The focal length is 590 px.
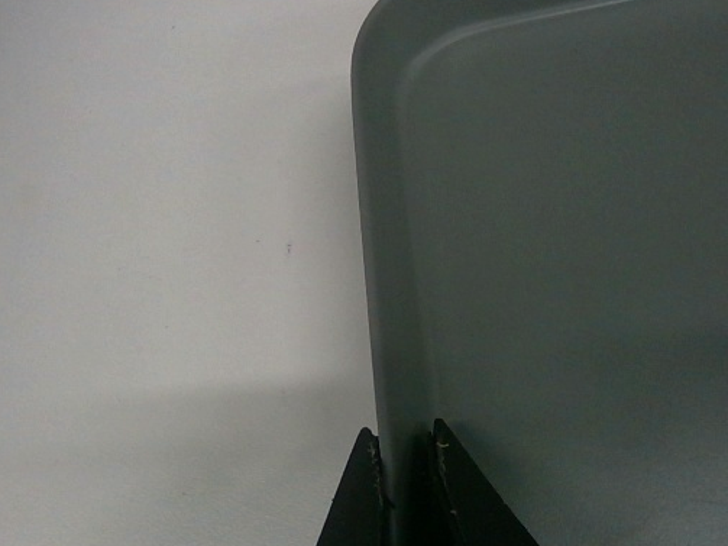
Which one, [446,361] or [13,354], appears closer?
[446,361]

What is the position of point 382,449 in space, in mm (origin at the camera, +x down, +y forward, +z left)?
(28, 92, -3)

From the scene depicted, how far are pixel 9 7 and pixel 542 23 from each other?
8.45 inches

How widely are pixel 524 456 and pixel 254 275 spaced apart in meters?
0.080

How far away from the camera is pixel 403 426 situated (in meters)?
0.097

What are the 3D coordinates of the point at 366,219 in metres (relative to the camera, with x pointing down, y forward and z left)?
(-0.010, 0.112, 0.000)

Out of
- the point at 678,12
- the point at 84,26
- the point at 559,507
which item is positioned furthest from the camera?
the point at 84,26

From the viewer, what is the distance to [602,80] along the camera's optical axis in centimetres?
14.6

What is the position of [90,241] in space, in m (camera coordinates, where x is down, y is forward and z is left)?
(-0.010, 0.172, 0.082)

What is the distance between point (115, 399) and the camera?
0.474ft

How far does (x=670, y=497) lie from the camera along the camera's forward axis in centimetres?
9.3

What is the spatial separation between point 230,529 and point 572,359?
3.13 inches

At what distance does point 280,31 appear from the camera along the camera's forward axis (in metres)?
0.193

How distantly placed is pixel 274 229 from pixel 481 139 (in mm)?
56

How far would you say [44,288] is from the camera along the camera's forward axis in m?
0.167

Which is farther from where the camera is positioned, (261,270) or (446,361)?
(261,270)

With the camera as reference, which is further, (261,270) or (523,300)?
(261,270)

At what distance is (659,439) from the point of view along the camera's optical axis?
98mm

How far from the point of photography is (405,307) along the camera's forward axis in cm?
12.2

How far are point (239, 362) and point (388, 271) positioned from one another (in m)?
0.049

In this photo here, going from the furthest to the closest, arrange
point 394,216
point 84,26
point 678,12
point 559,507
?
point 84,26 → point 678,12 → point 394,216 → point 559,507

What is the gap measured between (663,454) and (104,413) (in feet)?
0.409

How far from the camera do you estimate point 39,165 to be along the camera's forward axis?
19.3 cm
